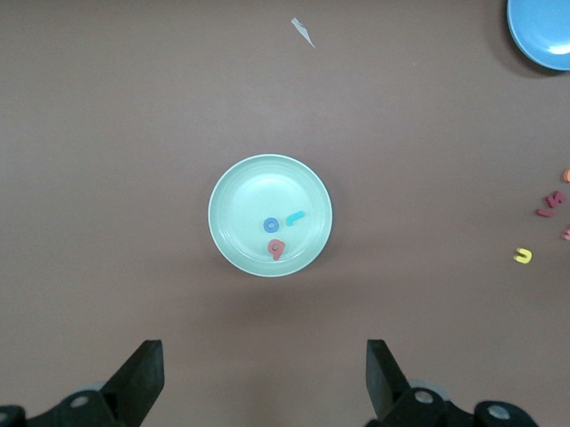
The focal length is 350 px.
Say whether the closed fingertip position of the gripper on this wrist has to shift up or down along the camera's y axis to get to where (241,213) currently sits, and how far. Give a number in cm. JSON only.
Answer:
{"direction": "up", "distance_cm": 6.9}

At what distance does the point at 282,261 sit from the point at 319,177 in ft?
0.494

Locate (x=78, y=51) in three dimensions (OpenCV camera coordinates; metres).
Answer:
(-0.327, -0.261, 0.536)

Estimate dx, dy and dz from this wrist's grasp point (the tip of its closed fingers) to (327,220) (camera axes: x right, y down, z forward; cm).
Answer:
(7.4, -5.8, 39.0)

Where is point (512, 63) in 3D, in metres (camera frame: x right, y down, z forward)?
(0.363, -0.249, 0.552)

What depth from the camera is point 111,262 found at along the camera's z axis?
580 mm

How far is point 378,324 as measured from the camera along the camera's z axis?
1.978ft

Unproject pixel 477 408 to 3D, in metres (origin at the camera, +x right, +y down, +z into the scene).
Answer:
(0.055, 0.056, 0.099)

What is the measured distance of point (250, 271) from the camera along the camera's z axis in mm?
560

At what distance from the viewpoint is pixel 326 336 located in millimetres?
604

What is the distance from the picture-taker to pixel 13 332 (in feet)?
1.939

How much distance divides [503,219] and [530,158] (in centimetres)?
10.9

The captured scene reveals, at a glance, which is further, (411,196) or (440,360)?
(440,360)

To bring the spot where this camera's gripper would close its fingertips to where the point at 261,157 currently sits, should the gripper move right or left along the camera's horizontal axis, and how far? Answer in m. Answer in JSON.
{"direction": "left", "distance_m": 0.031}

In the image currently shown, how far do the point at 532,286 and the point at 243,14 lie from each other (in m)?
0.667

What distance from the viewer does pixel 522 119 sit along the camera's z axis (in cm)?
56.4

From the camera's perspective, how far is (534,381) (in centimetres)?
62.2

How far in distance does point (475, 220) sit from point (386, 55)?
0.310 metres

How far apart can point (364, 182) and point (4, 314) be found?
2.138 feet

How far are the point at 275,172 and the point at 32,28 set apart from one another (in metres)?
0.435

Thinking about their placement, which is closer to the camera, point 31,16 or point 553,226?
point 31,16

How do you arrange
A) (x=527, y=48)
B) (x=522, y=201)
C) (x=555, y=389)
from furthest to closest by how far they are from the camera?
(x=555, y=389) > (x=522, y=201) > (x=527, y=48)

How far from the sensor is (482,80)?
1.819ft

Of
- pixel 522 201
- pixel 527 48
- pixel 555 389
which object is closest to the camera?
pixel 527 48

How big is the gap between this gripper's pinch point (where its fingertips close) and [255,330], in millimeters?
458

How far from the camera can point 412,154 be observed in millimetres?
568

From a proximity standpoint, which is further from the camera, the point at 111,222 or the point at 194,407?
the point at 194,407
